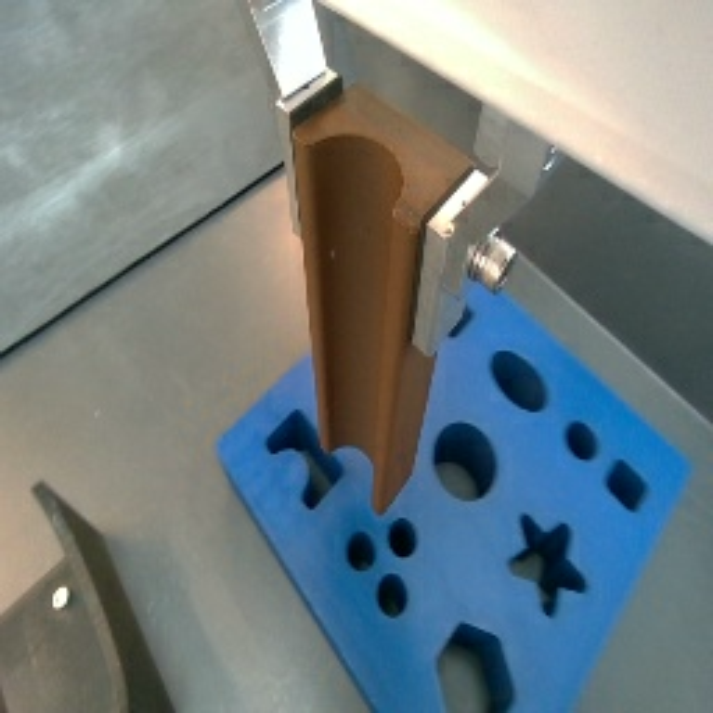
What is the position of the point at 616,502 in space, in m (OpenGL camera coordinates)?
(0.174, -0.071, -0.278)

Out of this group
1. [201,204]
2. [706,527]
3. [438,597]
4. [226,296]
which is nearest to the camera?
[438,597]

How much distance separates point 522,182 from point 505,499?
21.7 centimetres

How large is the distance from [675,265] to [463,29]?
1.130 ft

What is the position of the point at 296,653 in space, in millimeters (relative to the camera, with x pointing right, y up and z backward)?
(-34, -147, -285)

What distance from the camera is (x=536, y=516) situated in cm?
27.5

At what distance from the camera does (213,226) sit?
45.7cm

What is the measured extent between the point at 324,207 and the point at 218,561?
24.2cm

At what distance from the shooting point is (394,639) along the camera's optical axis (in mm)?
245

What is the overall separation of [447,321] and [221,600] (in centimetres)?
25.0

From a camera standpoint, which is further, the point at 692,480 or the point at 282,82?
the point at 692,480

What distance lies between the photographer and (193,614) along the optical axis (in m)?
0.296

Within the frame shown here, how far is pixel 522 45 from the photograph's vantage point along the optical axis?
0.073m

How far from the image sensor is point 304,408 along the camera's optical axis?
30.9 centimetres

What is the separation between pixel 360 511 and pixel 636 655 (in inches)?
7.78

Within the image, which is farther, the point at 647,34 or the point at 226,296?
the point at 226,296

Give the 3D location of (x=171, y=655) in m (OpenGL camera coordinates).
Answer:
(-0.117, -0.149, -0.284)

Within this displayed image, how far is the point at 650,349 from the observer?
373mm

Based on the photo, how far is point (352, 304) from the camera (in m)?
0.160

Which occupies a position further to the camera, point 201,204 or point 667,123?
point 201,204

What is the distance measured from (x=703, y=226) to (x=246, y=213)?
0.445 metres

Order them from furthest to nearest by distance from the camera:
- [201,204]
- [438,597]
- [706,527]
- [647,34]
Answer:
[201,204] > [706,527] > [438,597] > [647,34]

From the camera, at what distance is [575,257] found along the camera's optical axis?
1.300 feet
